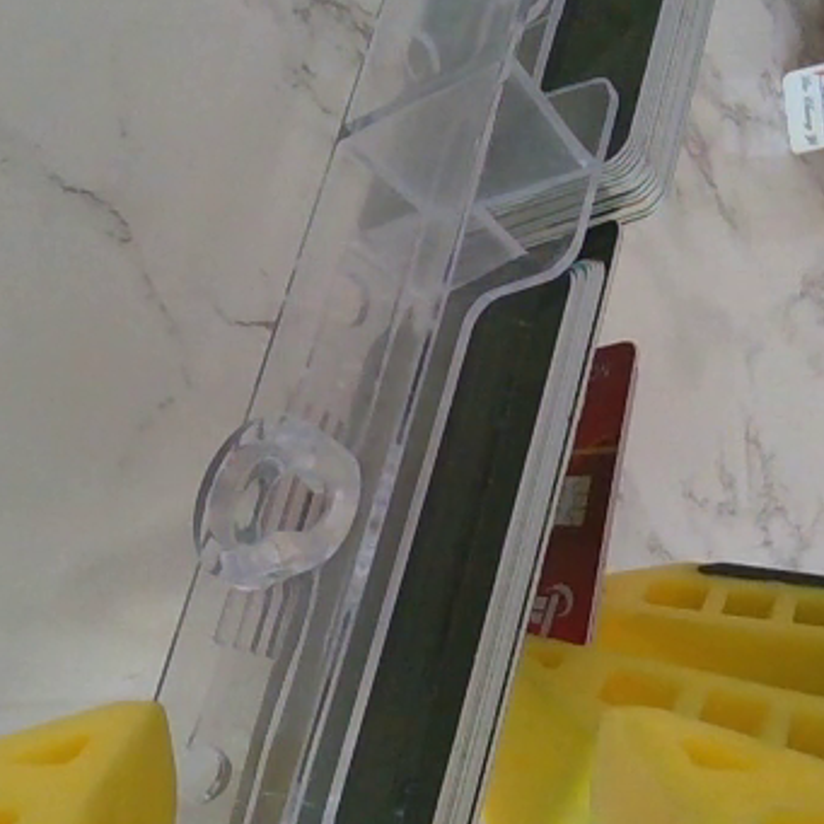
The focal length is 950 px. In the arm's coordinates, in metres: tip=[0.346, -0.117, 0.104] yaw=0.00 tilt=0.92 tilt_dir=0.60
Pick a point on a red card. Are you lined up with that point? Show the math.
Red card: pixel (564, 607)
Going straight down, the gripper lands at: (297, 723)
Offset right in the image ~ 0.057 m
Offset up in the image ~ 0.005 m
Image right, in the arm's axes = (cos(yaw), sin(yaw)) = (cos(0.00), sin(0.00)) = (1.000, 0.000)
Image up, in the arm's axes = (-sin(yaw), cos(yaw)) = (0.000, 1.000)
Move = offset right * image right + offset up * image up = 0.057 * (1.000, 0.000) + 0.005 * (0.000, 1.000) = (0.057, 0.005) m
Goal = tip + move = (0.346, -0.117) + (0.057, 0.005) = (0.403, -0.112) m
Length of the move = sqrt(0.057**2 + 0.005**2) = 0.057 m
Lined up (within 0.02 m)? 0.057 >= 0.02, so no
